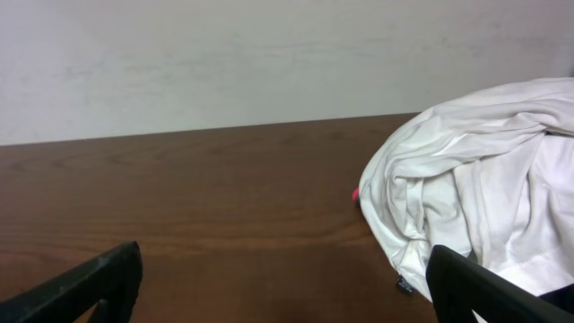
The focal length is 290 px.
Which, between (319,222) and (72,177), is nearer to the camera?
(319,222)

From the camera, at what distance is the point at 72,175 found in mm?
498

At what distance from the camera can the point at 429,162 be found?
0.876ft

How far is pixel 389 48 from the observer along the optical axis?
540 millimetres

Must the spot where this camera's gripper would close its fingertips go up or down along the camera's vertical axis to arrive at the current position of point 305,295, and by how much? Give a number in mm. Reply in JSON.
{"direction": "down", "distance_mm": 91}

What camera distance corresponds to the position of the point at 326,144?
0.515 m

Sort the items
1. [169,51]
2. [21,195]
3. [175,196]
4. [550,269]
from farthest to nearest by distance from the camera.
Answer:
[169,51] → [21,195] → [175,196] → [550,269]

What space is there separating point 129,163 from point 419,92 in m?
0.567

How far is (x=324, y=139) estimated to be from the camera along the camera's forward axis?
0.532 meters

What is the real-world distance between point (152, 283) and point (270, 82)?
41.0cm

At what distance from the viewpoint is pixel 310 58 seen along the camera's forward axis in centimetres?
55.2

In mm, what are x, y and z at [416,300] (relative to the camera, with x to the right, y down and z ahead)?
(117, 124, 255)

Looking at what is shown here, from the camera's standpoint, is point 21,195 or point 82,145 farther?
point 82,145

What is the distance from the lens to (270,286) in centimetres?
28.0

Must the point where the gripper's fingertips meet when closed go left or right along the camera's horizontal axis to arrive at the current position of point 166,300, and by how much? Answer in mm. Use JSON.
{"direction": "left", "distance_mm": 113}

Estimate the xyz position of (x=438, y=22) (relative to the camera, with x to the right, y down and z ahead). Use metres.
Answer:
(0.276, -0.246, 0.517)

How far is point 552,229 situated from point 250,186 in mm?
328

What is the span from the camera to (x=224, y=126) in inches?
24.53

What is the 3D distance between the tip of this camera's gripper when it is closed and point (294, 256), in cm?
22.5

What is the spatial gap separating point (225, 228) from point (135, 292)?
26.5 cm

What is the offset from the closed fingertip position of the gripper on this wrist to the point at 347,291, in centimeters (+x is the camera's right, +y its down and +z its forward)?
(5.9, 8.6, 17.4)

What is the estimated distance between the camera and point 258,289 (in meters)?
0.279

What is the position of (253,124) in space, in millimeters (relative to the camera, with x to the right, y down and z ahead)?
(-66, -76, 619)

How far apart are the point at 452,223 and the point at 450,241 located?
1.7 centimetres

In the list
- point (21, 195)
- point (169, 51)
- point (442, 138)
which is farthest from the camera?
point (169, 51)

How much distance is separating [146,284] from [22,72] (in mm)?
560

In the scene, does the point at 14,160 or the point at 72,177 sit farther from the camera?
the point at 14,160
